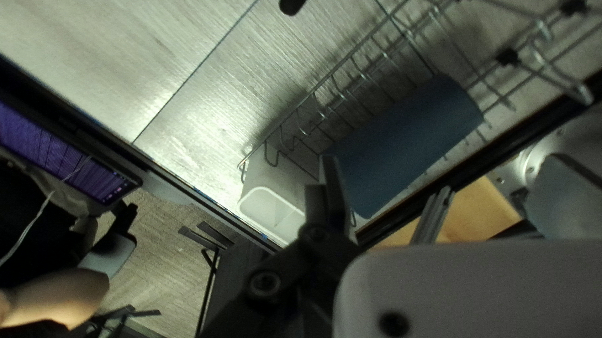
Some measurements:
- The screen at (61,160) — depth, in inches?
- ~16.2 in
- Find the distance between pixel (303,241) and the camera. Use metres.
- ~0.106 m
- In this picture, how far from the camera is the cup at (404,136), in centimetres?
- ~32.6 cm
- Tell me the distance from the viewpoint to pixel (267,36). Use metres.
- ~0.341 m
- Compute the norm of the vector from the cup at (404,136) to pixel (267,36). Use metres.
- ~0.169 m
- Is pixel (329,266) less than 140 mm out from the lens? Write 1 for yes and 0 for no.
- 1
